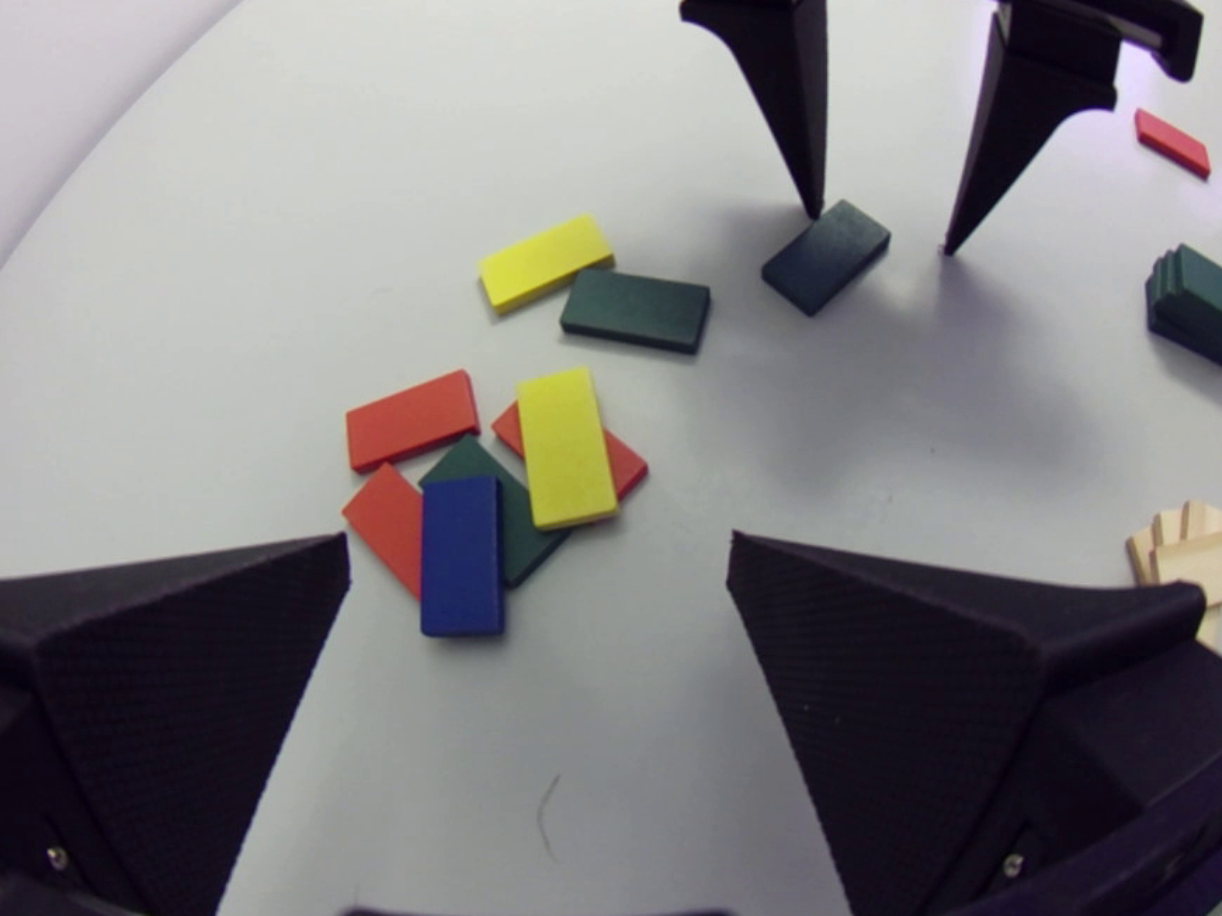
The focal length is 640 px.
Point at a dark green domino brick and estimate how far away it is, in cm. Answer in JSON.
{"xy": [634, 309], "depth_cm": 18.6}
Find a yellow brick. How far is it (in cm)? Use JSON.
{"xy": [540, 264], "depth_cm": 20.4}
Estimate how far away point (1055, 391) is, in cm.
14.0
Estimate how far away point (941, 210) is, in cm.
17.8
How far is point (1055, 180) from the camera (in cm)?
17.0
